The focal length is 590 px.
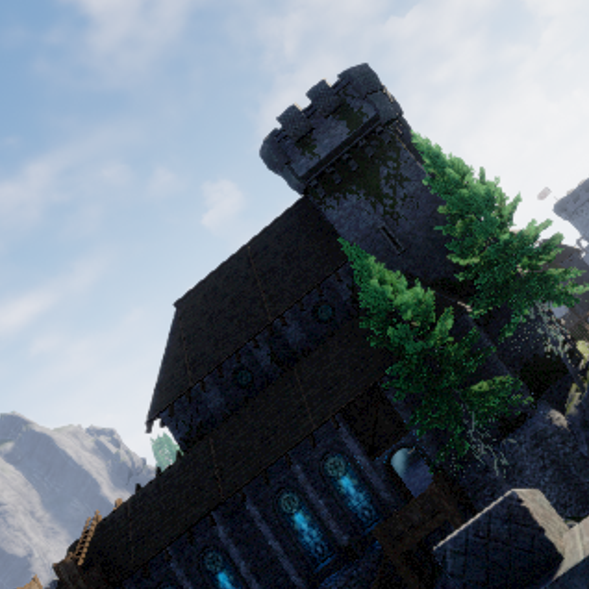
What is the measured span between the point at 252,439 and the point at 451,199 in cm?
1646

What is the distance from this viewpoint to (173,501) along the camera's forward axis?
3505cm

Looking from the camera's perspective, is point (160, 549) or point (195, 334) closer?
point (160, 549)

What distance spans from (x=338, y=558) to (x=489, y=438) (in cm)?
935

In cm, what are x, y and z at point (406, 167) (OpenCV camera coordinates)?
(623, -705, 3165)

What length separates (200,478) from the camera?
113 feet

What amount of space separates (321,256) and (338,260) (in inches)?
51.3

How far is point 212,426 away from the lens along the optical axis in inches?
1452

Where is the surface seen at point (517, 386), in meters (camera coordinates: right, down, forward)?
(9.46, 3.80, 24.67)

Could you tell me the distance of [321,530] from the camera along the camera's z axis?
3161cm

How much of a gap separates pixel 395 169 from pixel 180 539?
72.1 ft

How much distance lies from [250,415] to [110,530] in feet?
33.4

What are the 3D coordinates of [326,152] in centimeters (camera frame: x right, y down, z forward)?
(189, -802, 3268)

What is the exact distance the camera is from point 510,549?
776 cm

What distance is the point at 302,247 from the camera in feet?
116

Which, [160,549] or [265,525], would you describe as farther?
[160,549]

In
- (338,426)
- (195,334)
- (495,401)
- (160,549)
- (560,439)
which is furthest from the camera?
(195,334)

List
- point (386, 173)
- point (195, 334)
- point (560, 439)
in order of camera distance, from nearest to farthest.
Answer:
point (560, 439) < point (386, 173) < point (195, 334)

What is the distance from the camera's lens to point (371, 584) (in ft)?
98.4

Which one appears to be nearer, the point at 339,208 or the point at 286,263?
the point at 339,208

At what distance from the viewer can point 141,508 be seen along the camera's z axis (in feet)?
119

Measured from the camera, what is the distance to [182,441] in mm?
37635

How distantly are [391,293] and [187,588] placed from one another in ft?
59.8
